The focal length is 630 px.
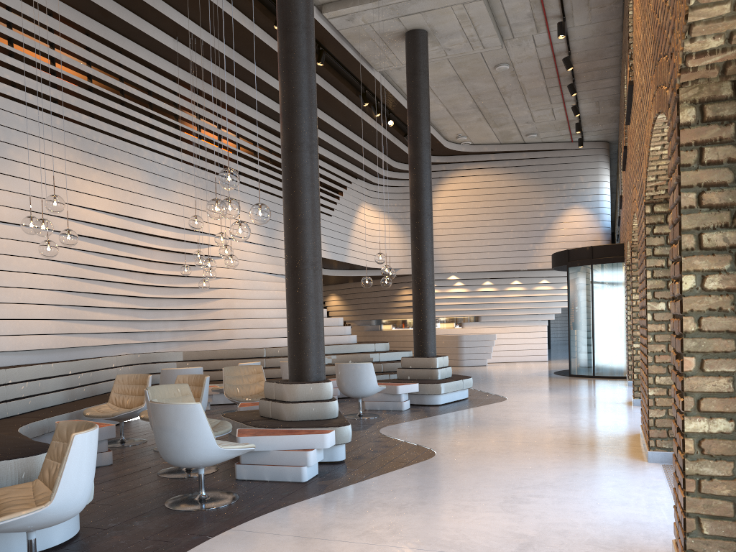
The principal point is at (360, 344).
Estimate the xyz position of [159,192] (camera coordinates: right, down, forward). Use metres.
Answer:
(-3.01, -2.28, 9.51)

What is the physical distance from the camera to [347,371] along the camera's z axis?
27.8 feet

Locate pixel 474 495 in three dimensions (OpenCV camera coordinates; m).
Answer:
(0.82, 1.08, 4.55)

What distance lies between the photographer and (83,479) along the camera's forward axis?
3.21 metres

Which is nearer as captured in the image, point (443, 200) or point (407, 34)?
point (407, 34)

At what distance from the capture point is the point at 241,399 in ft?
26.1

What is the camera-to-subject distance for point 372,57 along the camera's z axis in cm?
1123

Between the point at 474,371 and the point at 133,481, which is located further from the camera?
the point at 474,371

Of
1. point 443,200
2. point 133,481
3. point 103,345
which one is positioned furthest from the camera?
point 443,200

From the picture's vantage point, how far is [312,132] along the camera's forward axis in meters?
6.26

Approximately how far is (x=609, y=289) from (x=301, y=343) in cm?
899

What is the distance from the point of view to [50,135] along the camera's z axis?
7670mm

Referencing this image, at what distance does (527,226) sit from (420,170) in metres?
8.37

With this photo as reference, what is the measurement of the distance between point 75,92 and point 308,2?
143 inches

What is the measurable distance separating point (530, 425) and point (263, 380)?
138 inches

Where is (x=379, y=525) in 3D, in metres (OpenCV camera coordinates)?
(0.12, 1.12, 3.94)

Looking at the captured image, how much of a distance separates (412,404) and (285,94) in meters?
5.22

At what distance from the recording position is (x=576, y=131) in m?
15.4

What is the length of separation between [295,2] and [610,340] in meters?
9.63

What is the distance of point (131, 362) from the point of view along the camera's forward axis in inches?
400

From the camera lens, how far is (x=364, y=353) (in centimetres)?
1201

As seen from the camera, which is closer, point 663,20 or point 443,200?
point 663,20

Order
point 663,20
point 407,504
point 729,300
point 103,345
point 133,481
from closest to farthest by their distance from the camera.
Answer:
1. point 729,300
2. point 663,20
3. point 407,504
4. point 133,481
5. point 103,345
